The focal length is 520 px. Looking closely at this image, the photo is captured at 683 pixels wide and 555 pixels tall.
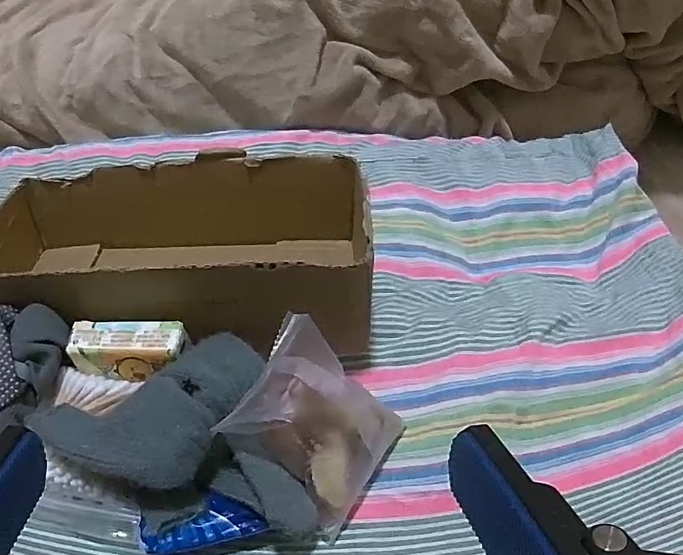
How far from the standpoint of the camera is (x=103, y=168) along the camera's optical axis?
339 mm

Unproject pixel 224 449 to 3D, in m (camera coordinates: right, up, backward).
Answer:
(-0.050, -0.077, -0.217)

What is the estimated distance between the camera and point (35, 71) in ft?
1.61

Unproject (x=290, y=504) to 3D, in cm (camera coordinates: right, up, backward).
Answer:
(-1.9, -9.8, -20.8)

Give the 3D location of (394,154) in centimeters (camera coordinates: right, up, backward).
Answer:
(4.9, 10.9, -45.2)

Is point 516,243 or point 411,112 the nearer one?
point 516,243

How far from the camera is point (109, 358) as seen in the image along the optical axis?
24.3 centimetres

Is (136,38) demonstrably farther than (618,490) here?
Yes

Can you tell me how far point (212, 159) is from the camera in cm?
34.0

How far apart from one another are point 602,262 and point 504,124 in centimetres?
18.6

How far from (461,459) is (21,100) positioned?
0.60 meters

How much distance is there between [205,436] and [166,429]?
0.02m

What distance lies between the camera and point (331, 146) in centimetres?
46.1

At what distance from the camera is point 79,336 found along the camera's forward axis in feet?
0.81

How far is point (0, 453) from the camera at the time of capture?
0.276ft

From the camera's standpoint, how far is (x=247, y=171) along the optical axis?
0.34 meters

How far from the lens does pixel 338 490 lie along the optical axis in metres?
0.22

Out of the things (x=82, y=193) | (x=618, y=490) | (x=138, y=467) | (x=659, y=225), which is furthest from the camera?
(x=659, y=225)

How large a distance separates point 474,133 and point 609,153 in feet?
0.47

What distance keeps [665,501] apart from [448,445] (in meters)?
0.14

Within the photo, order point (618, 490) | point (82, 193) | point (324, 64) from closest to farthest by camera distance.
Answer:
point (618, 490), point (82, 193), point (324, 64)

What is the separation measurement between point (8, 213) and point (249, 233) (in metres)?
0.18

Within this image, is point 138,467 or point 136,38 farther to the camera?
point 136,38
